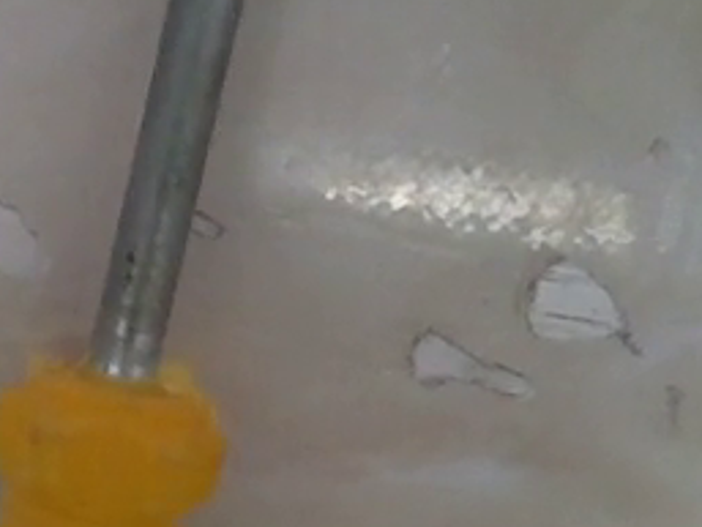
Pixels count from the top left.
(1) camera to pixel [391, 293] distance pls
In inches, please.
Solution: approx. 3.6 inches
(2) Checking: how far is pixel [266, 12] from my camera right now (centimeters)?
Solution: approx. 8.7 centimeters
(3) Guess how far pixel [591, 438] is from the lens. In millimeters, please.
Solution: approx. 98 millimeters
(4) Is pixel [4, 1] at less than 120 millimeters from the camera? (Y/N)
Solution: Y
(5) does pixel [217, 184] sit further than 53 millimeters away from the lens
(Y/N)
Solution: Y
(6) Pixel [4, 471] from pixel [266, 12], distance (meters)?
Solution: approx. 0.041 meters
